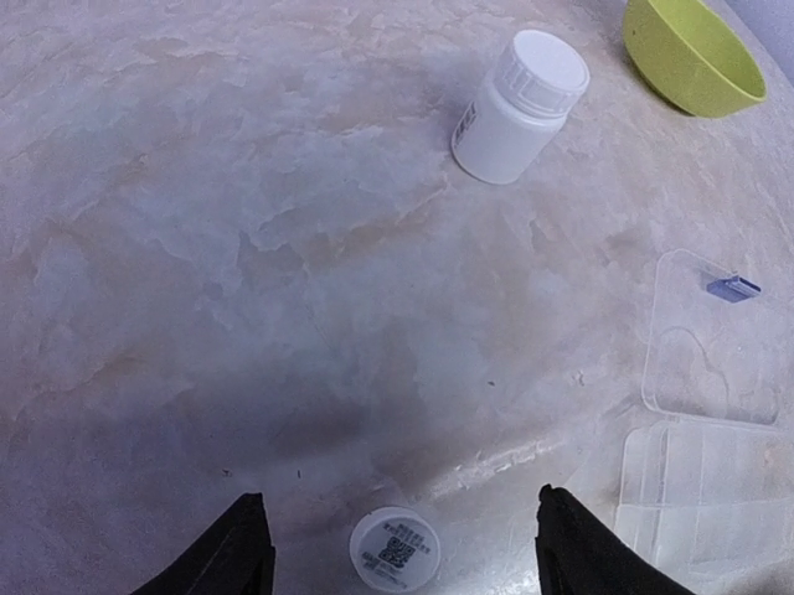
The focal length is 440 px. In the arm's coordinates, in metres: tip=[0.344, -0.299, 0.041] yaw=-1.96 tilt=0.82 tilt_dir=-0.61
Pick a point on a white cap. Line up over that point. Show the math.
White cap: pixel (541, 74)
Where the gripper would land: (378, 499)
Gap right in the picture ≈ 0.040 m
Gap up in the picture ≈ 0.119 m
Picture right, in the arm's axes = (cos(yaw), sin(yaw)) = (cos(-1.96), sin(-1.96)) = (-0.379, -0.925)
Picture up, in the arm's axes = (-sin(yaw), cos(yaw)) = (0.925, -0.379)
Move = gap right × picture right + gap up × picture up = 0.040 × (-0.379, -0.925) + 0.119 × (0.925, -0.379) = (0.095, -0.082) m
New position = tip + move = (0.344, -0.299) + (0.095, -0.082) = (0.439, -0.381) m
Length of the move = √(0.095² + (-0.082)²) = 0.125 m
Lined up before moving (within 0.02 m)? 0.125 ≥ 0.02, so no
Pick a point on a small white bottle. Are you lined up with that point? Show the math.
Small white bottle: pixel (522, 104)
Where the gripper would land: (378, 499)
Gap right in the picture ≈ 0.039 m
Gap up in the picture ≈ 0.118 m
Picture right, in the arm's axes = (cos(yaw), sin(yaw)) = (cos(-1.96), sin(-1.96)) = (-0.379, -0.925)
Picture up, in the arm's axes = (-sin(yaw), cos(yaw)) = (0.925, -0.379)
Move = gap right × picture right + gap up × picture up = 0.039 × (-0.379, -0.925) + 0.118 × (0.925, -0.379) = (0.094, -0.081) m
New position = tip + move = (0.344, -0.299) + (0.094, -0.081) = (0.438, -0.380) m
Length of the move = √(0.094² + (-0.081)²) = 0.124 m
Lined up (within 0.02 m)? 0.124 ≥ 0.02, so no
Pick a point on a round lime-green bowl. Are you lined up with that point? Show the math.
Round lime-green bowl: pixel (685, 50)
Where the gripper would land: (378, 499)
Gap right in the picture ≈ 0.157 m
Gap up in the picture ≈ 0.197 m
Picture right, in the arm's axes = (cos(yaw), sin(yaw)) = (cos(-1.96), sin(-1.96)) = (-0.379, -0.925)
Picture up, in the arm's axes = (-sin(yaw), cos(yaw)) = (0.925, -0.379)
Move = gap right × picture right + gap up × picture up = 0.157 × (-0.379, -0.925) + 0.197 × (0.925, -0.379) = (0.123, -0.220) m
New position = tip + move = (0.344, -0.299) + (0.123, -0.220) = (0.467, -0.519) m
Length of the move = √(0.123² + (-0.220)²) = 0.252 m
Lined up (within 0.02 m)? 0.252 ≥ 0.02, so no
